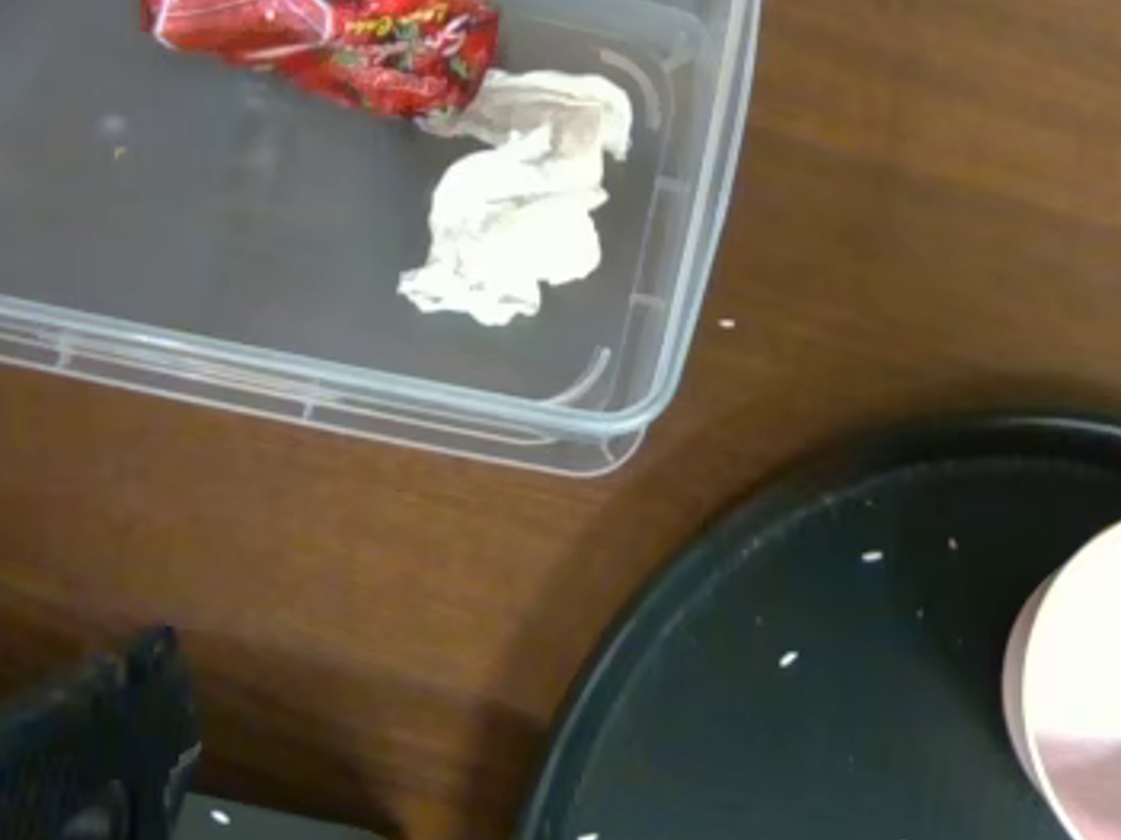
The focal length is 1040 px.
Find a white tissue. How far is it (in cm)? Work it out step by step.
Pixel: (550, 116)
Endpoints: (498, 322), (533, 75)
Size in the image = sqrt((533 - 498)^2 + (322 - 75)^2) = 249 px
True size ≈ 9.1 cm
Depth = focal length * true size / size in the image = 1040 * 9.1 / 249 = 38.0 cm
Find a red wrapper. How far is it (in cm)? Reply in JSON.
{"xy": [388, 46], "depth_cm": 38.1}
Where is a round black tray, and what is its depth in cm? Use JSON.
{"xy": [777, 752], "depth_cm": 34.8}
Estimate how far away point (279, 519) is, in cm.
35.4
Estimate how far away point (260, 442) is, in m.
0.360
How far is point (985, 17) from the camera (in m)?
0.451
